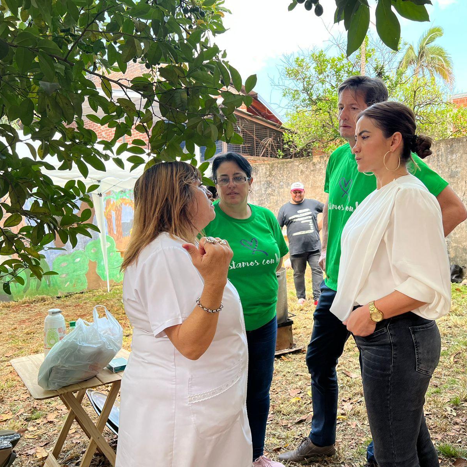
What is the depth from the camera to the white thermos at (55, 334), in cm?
309.0
